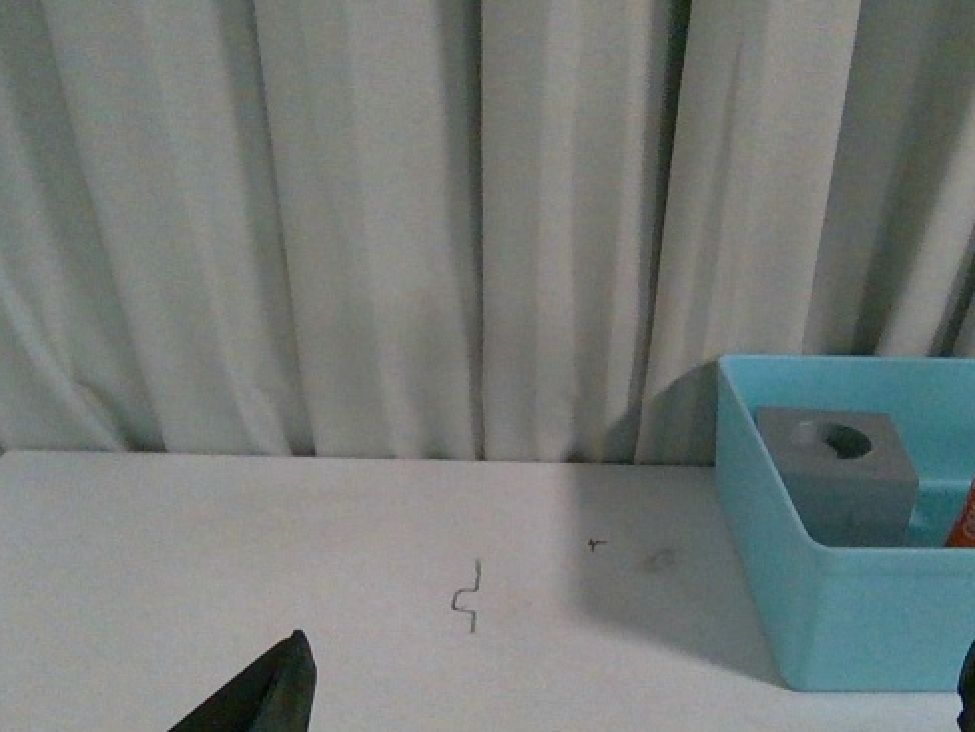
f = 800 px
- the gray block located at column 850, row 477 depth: 46.2 centimeters.
